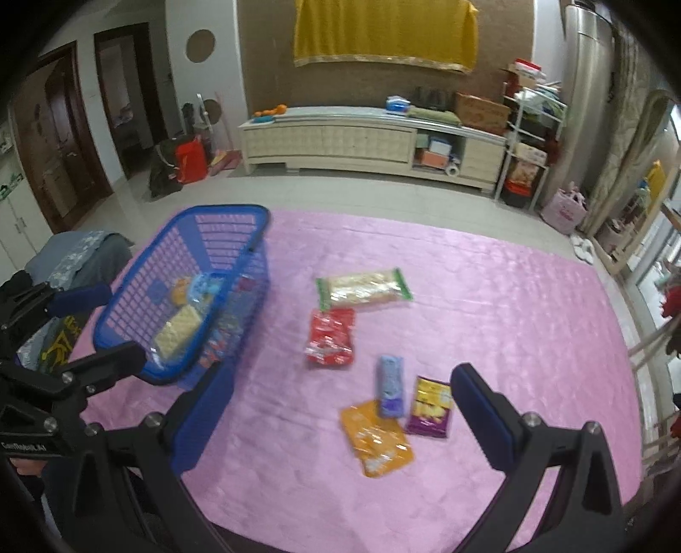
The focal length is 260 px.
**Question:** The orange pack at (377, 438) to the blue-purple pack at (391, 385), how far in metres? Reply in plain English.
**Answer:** It comes to 0.063m.

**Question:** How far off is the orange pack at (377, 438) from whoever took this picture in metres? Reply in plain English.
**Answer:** Estimated at 0.249m.

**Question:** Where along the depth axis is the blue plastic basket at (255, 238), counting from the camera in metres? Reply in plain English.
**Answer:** Around 0.281m.

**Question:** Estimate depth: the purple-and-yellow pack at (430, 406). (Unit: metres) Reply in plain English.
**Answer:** 0.267m.

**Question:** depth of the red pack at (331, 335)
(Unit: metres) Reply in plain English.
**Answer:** It's about 0.332m away.

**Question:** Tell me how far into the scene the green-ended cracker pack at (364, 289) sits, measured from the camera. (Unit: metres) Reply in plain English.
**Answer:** Its depth is about 0.376m.

